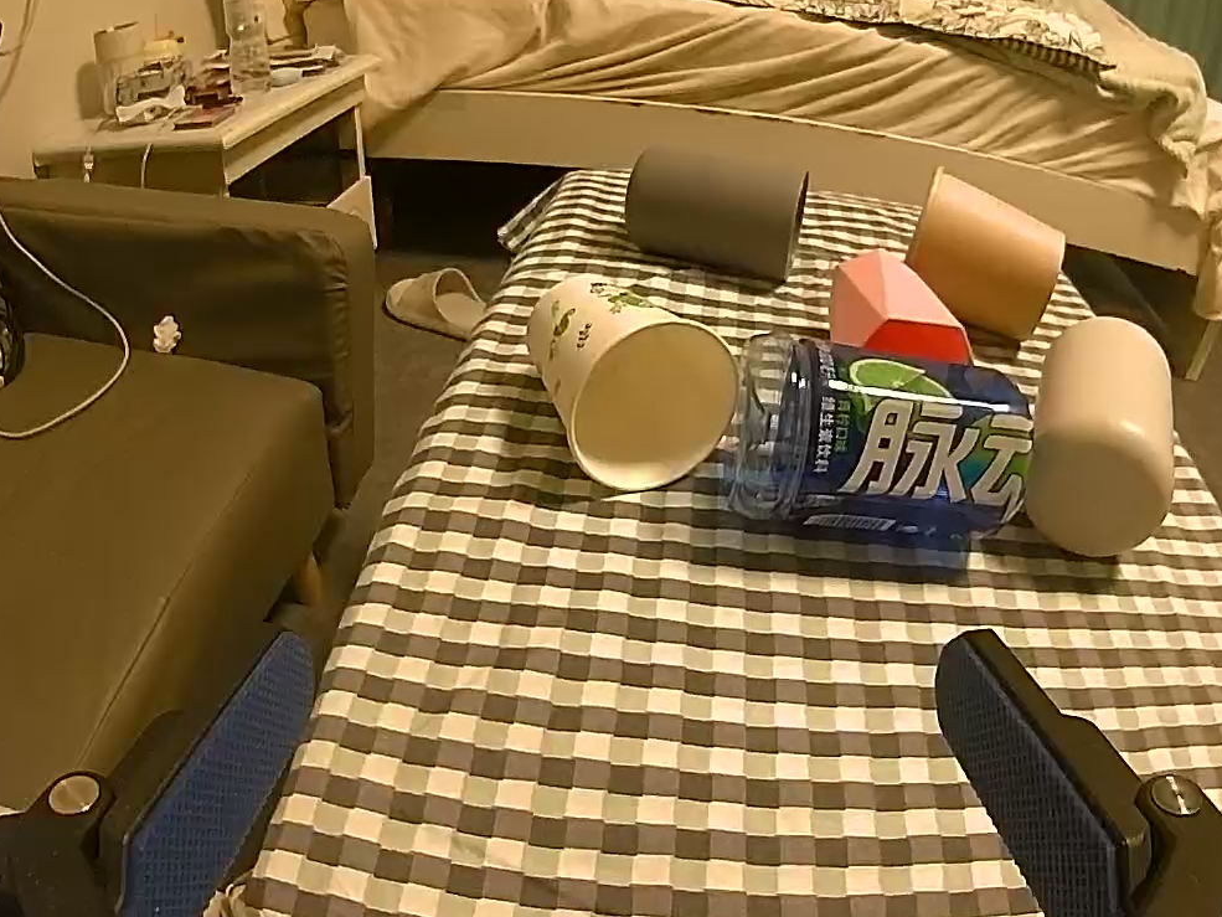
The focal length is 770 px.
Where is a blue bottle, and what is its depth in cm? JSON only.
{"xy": [881, 443], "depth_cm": 25.3}
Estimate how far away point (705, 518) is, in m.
0.293
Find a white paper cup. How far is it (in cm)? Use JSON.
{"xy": [633, 381], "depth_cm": 28.4}
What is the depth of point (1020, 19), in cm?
108.3
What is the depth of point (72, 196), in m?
0.690
